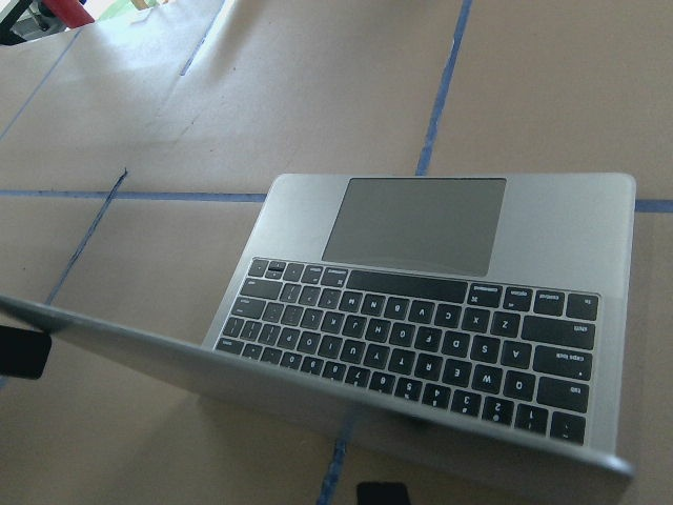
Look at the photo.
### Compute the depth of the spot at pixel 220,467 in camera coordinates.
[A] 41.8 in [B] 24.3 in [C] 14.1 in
C

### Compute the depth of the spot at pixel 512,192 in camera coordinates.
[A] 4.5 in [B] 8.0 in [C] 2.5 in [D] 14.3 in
D

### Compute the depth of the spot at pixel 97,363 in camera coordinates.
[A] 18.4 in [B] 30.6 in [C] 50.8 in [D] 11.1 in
A

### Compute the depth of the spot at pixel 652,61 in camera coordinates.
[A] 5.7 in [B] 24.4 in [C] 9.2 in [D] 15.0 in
D

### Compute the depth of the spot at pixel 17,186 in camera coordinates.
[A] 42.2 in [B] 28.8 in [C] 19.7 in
B

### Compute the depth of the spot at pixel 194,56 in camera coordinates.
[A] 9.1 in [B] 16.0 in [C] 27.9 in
C

